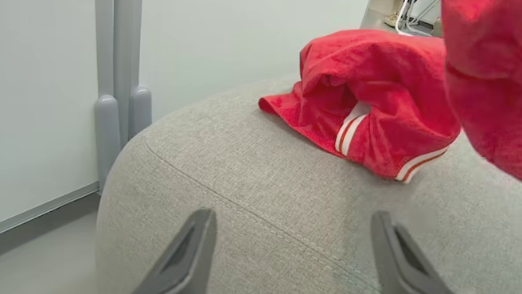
Hey, how wide's the garment at (364, 105) (mm)?
113 millimetres
what length is the garment at (364, 105)
Answer in mm.
162 millimetres
Guess how far the garment at (364, 105) is from the lens. Answer in mm.
362 millimetres
